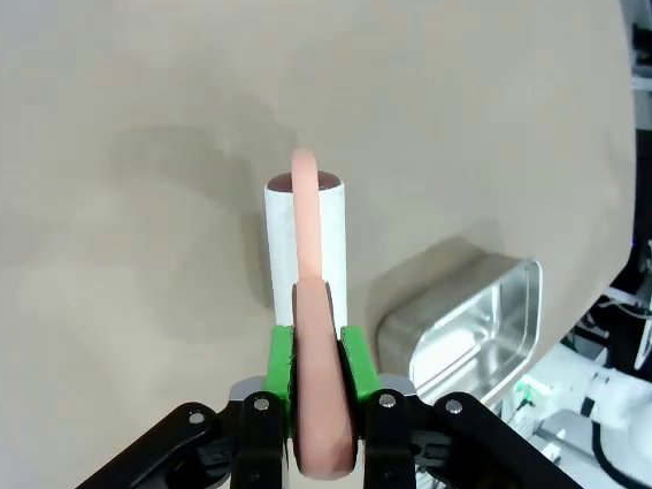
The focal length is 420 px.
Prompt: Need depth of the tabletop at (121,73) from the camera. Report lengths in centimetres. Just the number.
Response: 20.7

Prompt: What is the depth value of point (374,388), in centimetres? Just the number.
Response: 11.3

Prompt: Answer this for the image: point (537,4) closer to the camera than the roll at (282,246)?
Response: No

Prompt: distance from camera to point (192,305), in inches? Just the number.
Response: 10.3

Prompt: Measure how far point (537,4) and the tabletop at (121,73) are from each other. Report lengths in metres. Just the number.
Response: 0.448

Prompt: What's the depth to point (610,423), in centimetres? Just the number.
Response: 63.1

